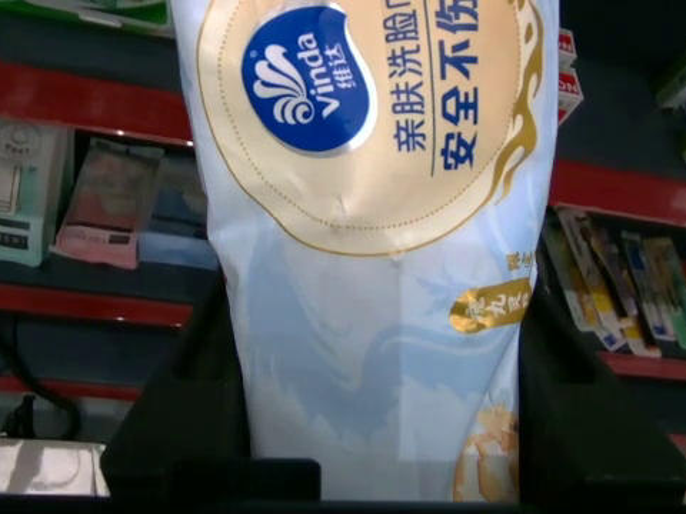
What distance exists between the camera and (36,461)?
81.6cm

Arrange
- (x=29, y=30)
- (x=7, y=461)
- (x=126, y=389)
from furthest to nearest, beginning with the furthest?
(x=126, y=389), (x=7, y=461), (x=29, y=30)

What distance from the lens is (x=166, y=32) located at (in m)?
0.352

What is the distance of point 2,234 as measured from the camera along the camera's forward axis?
2.113ft

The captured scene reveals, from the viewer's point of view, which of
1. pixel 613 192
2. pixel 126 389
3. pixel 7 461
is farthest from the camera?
pixel 126 389

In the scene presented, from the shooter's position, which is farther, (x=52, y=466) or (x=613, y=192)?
(x=52, y=466)

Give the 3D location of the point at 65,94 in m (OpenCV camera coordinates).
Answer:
(-0.203, -0.118, 0.335)

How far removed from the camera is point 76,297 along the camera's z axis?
680mm

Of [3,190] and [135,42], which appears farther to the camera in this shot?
[3,190]

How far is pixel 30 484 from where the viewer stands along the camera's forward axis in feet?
2.592

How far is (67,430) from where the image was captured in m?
1.004

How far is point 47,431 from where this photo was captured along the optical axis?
996 mm

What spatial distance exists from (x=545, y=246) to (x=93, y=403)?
3.308 ft

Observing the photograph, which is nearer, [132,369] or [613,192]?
[613,192]

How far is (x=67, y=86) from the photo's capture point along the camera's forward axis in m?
0.332

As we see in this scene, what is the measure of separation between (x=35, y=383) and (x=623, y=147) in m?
1.122

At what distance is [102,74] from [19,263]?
0.466 m

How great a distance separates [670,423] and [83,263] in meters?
1.364

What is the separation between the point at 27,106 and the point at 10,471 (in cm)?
77.0

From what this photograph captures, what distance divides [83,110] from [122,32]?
0.069 m

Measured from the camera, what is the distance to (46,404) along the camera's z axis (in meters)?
0.998

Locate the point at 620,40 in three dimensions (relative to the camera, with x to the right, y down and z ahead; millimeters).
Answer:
(275, -215, 474)

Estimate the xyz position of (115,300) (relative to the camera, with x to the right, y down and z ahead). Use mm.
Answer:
(-342, 66, 689)
